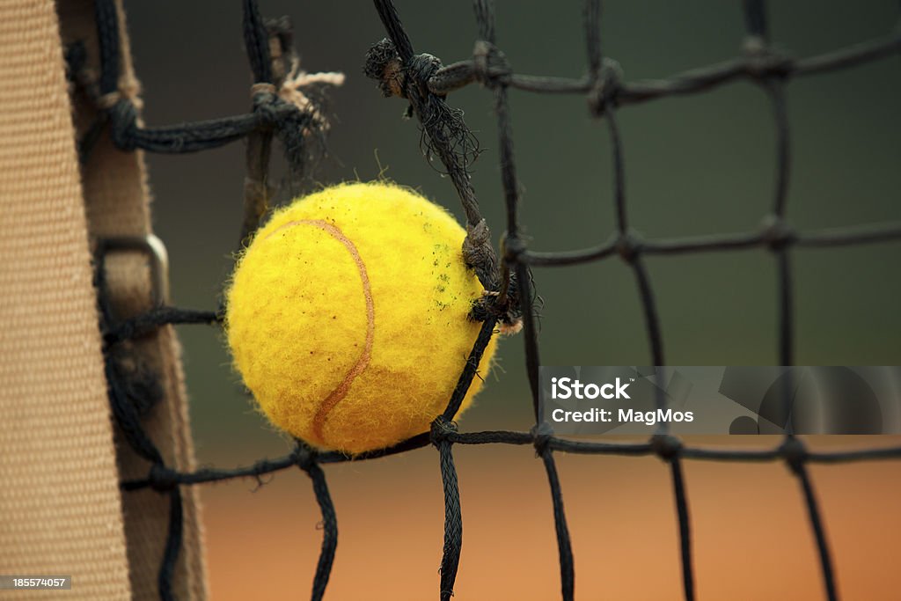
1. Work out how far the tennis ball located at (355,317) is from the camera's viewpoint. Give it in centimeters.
34.0 cm
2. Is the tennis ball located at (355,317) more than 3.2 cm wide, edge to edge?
Yep
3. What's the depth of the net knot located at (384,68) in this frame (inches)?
14.1 in
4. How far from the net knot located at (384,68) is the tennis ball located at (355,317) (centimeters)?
6.6 cm
